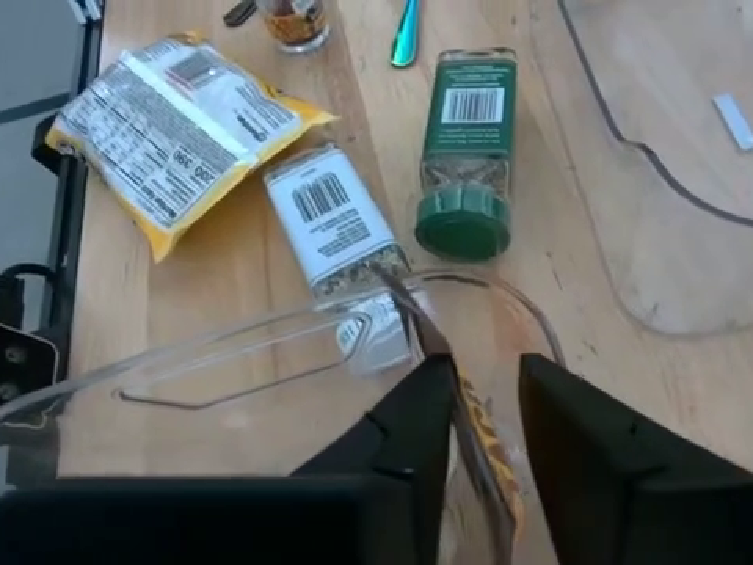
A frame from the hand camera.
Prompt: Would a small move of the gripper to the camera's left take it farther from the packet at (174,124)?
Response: No

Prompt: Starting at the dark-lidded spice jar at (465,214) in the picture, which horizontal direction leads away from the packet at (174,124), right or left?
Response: Right

